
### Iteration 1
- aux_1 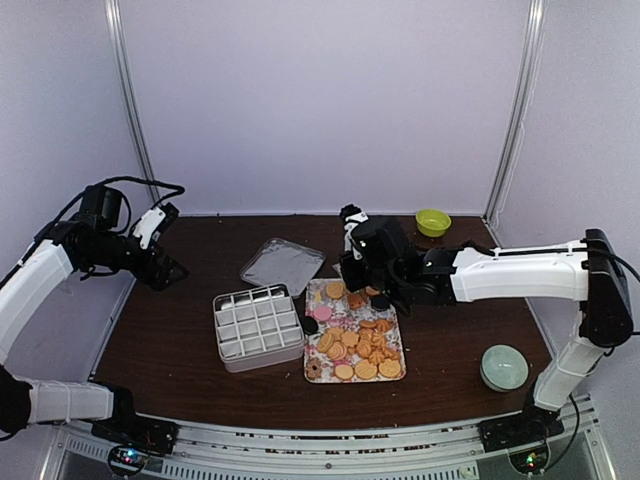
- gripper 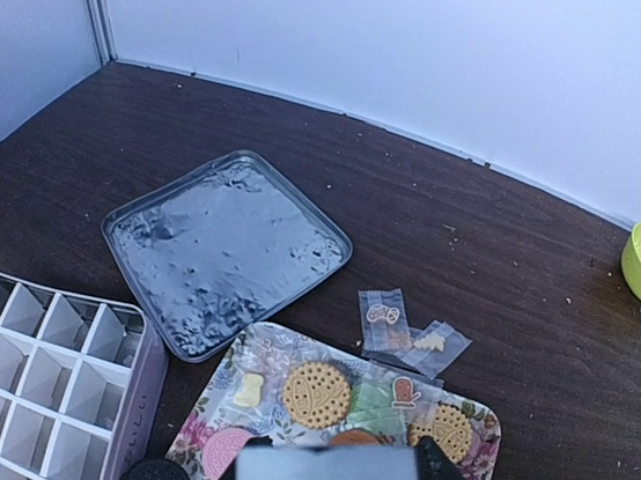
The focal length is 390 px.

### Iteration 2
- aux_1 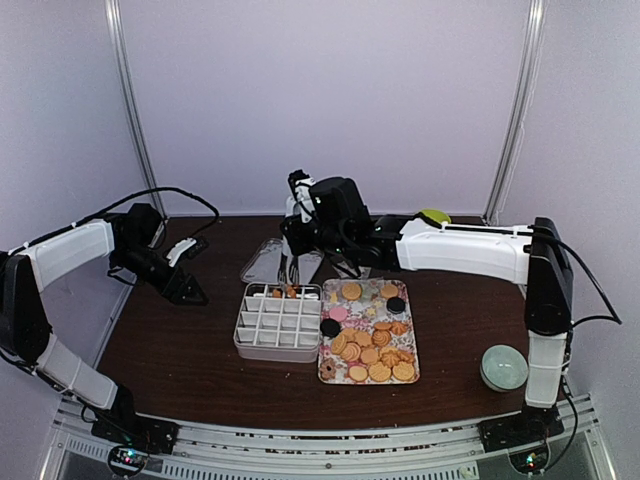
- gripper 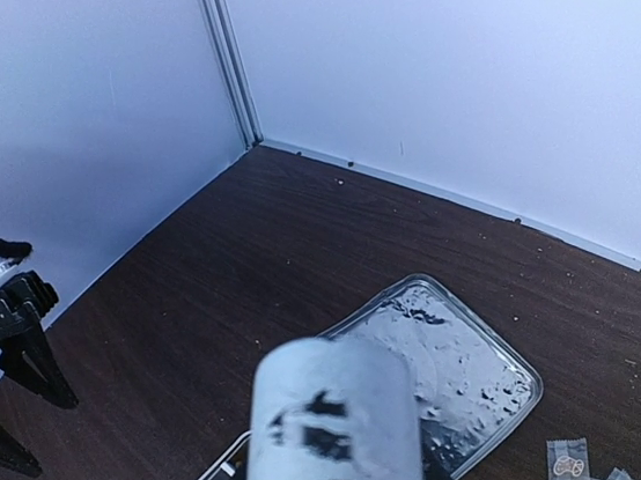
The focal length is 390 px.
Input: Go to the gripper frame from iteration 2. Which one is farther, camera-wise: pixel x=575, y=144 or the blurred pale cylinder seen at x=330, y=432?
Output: pixel x=575, y=144
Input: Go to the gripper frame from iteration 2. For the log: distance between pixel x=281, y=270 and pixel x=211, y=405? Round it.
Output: 0.18m
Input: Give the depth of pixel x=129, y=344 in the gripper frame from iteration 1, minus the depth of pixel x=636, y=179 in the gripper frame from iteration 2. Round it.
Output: -0.05m
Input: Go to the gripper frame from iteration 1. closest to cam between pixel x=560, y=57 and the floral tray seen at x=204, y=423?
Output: the floral tray seen at x=204, y=423
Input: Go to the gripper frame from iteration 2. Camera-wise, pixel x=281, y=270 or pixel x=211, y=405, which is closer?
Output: pixel x=211, y=405
